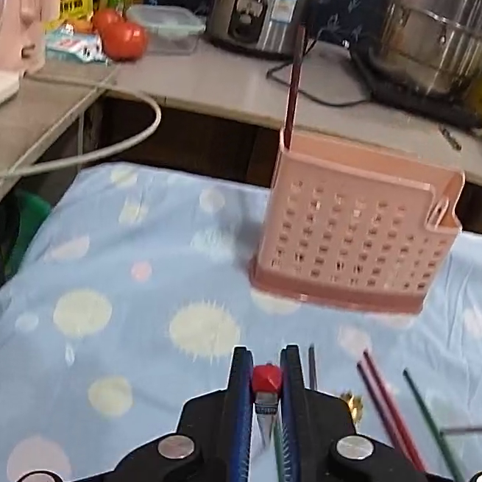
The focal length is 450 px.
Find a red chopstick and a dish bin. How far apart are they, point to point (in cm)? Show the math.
Red chopstick: pixel (381, 399), depth ≈ 36.3 cm
Dish bin: pixel (360, 227), depth ≈ 39.4 cm
Offset in the image plane ≈ 14.9 cm
Depth offset = 39.4 − 36.3 = 3.1 cm
Distance = √(offset in the image plane² + depth offset²) = √(14.9² + 3.1²) = 15.2 cm
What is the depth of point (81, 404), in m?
0.298
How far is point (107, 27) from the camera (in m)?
0.751
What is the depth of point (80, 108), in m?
0.545
